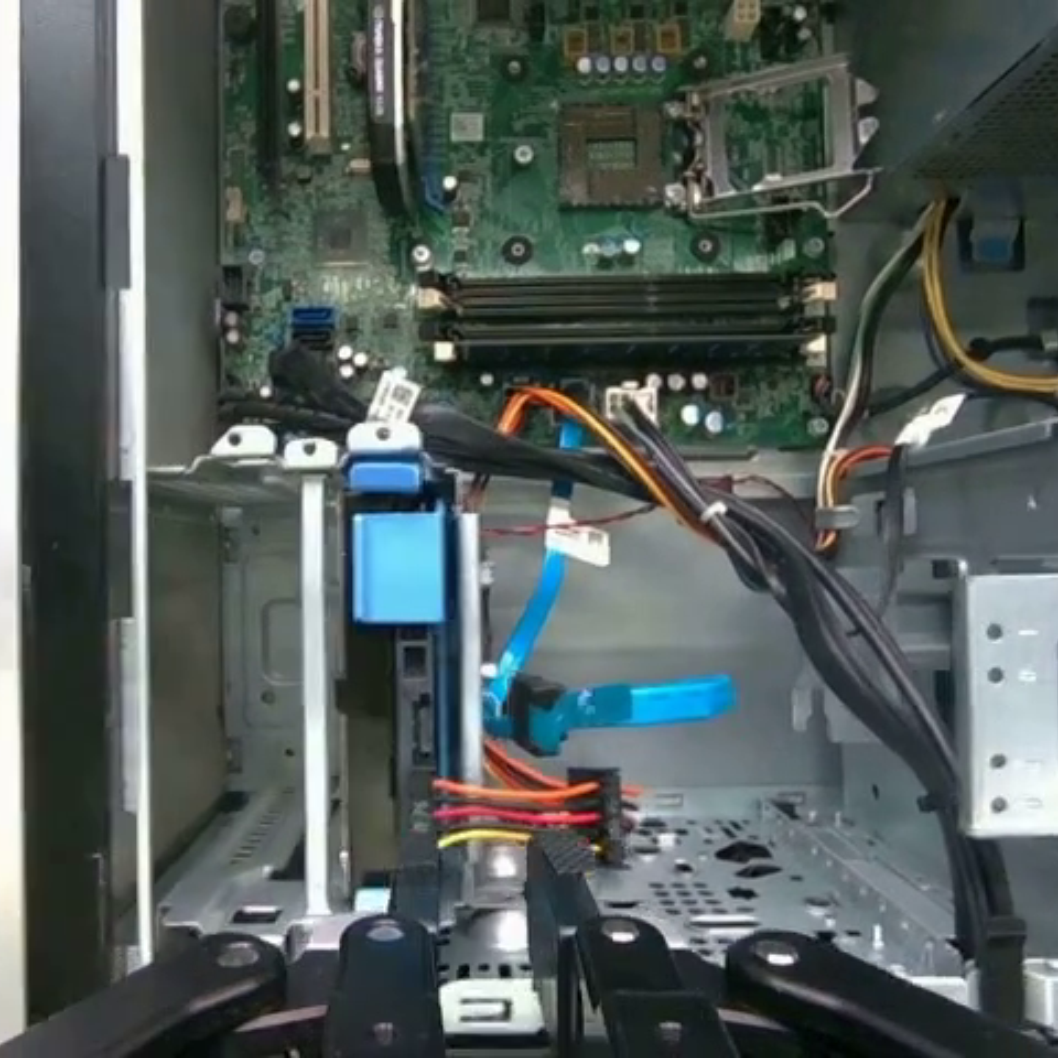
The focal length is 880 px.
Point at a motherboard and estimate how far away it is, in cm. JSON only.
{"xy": [459, 210], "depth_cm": 35.1}
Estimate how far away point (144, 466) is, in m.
0.20
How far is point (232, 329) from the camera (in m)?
0.34
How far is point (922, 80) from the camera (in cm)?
29.1
